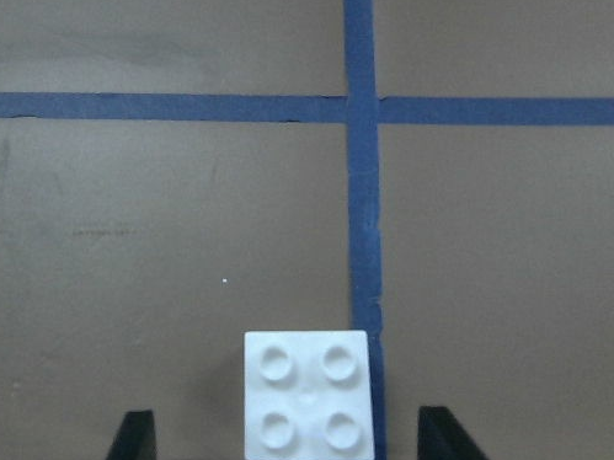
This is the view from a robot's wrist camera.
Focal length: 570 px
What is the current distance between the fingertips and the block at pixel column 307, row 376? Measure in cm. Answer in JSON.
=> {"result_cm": 2.5}
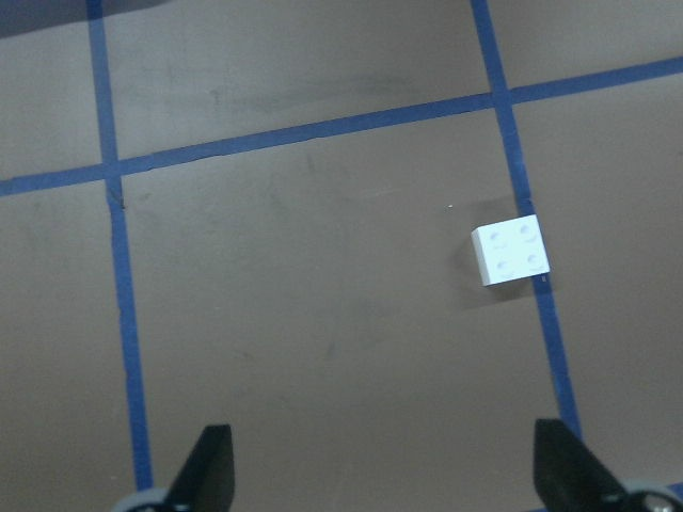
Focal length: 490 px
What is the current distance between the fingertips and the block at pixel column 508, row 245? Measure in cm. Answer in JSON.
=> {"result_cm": 14.6}
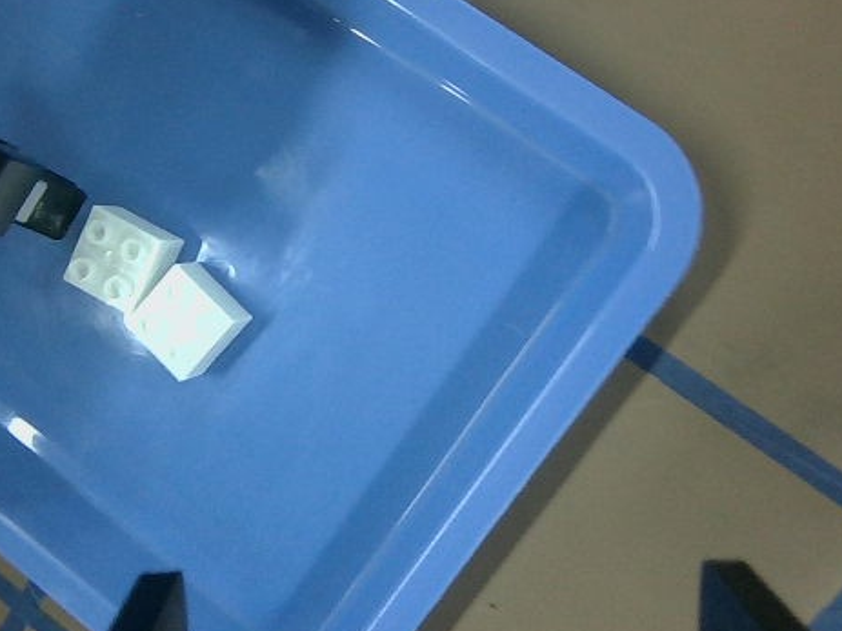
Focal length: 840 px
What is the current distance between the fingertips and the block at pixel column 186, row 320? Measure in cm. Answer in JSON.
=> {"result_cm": 17.8}
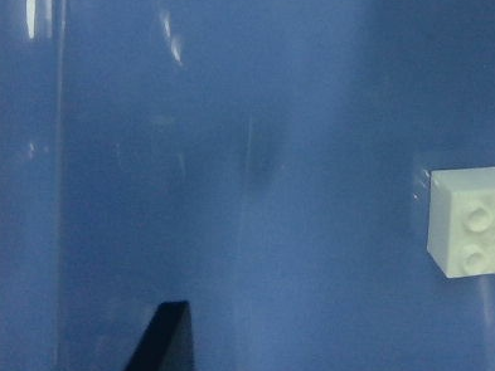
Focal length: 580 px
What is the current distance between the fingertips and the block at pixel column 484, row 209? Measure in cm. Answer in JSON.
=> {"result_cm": 5.6}
